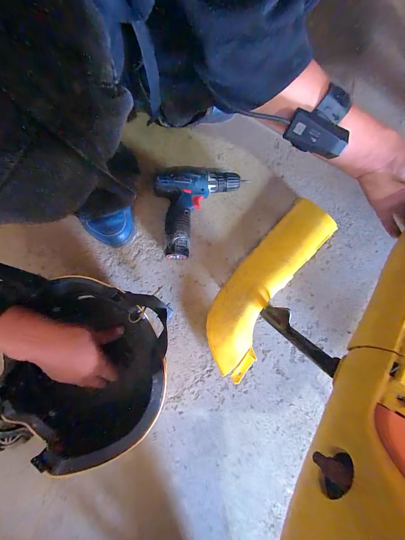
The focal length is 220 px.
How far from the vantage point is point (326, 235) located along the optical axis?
0.471 m

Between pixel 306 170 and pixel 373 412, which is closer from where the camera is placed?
pixel 373 412

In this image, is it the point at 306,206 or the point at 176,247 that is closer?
the point at 176,247

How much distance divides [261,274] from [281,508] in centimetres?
43.5

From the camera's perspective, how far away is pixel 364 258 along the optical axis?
504mm

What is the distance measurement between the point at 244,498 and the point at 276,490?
6.2 centimetres

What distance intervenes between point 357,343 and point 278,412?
0.787 ft

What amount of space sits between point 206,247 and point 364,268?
1.175 feet

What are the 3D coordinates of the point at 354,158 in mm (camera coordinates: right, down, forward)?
(216, -157, 315)

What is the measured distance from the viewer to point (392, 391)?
22.0 centimetres

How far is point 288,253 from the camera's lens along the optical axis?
0.471 m

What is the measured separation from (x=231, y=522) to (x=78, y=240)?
2.041 ft

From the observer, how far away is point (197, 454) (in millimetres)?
427

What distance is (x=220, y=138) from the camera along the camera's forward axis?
536 mm

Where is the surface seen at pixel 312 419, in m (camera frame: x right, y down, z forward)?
(0.219, 0.297, 0.443)

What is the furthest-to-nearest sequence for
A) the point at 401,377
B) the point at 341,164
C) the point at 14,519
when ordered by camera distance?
the point at 14,519 > the point at 341,164 > the point at 401,377

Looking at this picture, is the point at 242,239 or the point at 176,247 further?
the point at 242,239

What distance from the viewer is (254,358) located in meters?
0.425

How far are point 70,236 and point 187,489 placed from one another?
550mm

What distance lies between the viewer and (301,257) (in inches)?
18.30

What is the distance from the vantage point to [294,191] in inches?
20.47

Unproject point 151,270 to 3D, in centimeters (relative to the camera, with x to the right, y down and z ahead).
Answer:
(-10.8, 0.0, 47.5)

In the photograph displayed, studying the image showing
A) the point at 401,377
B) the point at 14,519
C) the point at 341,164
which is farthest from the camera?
the point at 14,519
